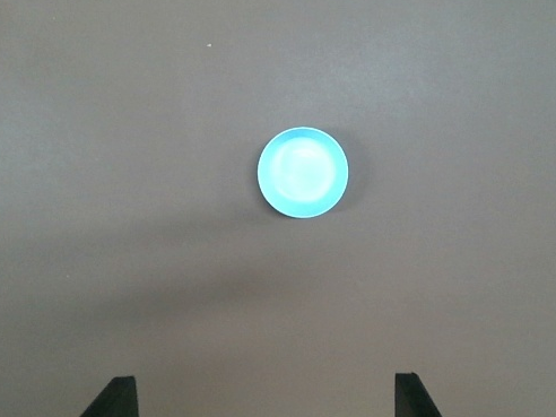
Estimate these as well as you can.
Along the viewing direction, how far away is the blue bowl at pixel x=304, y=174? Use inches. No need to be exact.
24 in.
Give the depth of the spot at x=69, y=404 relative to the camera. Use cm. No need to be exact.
70 cm.
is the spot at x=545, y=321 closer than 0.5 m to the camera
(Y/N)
N.
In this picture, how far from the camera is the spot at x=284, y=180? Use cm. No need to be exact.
61 cm.
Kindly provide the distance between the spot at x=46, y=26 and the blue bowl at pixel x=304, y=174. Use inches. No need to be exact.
16 in.
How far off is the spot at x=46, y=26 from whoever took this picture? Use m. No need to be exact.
0.61 m.
